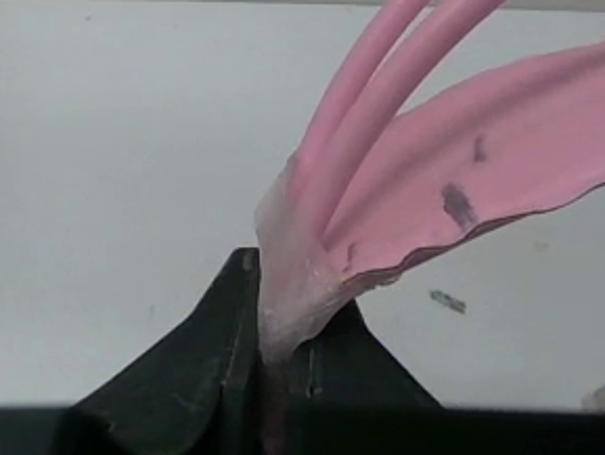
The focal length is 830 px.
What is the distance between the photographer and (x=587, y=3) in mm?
800

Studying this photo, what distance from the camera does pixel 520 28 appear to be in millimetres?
798

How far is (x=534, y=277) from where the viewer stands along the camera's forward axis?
686 mm

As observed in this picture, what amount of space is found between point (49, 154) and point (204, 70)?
0.159m

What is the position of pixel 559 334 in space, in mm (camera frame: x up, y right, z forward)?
(-86, 209, 665)

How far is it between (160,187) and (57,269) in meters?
0.108

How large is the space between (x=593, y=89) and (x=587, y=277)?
61.6 cm

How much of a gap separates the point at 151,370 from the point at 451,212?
1.62 inches

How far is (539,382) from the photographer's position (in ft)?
2.125

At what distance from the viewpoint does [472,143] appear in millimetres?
108

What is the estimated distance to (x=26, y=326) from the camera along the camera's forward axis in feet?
2.140

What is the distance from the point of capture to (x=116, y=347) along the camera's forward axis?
648 mm

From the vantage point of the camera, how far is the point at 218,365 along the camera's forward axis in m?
0.094

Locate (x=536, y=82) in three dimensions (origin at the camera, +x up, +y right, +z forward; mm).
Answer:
(20, 32, 112)

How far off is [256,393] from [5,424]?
2.74 inches

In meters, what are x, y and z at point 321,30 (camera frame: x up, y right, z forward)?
(0.191, 0.019, 0.788)

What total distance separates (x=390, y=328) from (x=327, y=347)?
57.2 centimetres

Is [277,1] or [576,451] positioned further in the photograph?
[277,1]

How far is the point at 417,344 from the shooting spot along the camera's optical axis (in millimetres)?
658
